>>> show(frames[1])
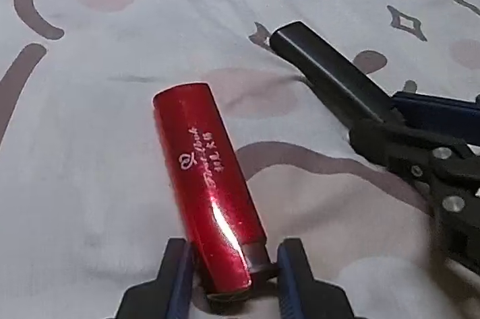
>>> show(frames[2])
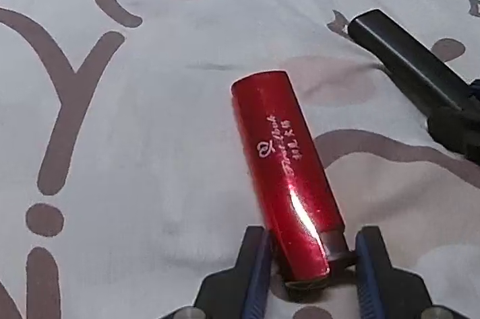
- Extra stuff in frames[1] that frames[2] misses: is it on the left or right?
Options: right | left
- right
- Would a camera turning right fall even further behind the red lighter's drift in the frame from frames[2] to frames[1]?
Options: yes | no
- yes
